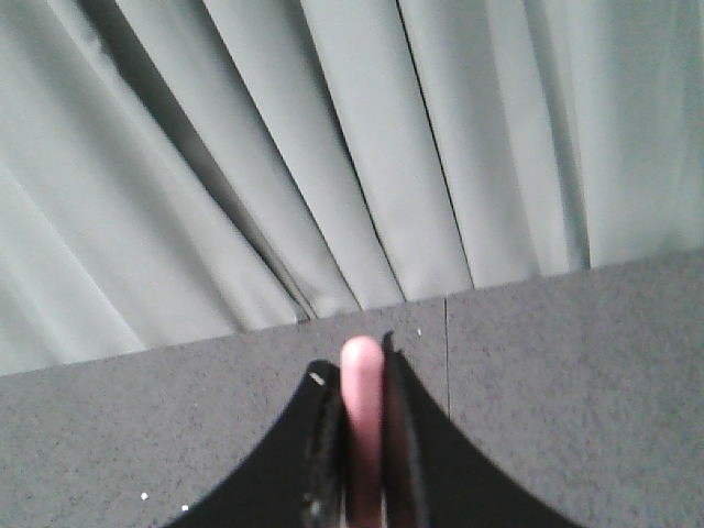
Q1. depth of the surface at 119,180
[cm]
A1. 52.5cm

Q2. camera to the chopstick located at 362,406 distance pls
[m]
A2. 0.093m

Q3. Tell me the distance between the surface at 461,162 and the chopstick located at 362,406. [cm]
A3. 40.1cm

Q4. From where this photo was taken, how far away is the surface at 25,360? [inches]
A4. 26.5in

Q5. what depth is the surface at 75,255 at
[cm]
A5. 57.5cm

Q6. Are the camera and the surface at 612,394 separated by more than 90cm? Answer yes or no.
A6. No

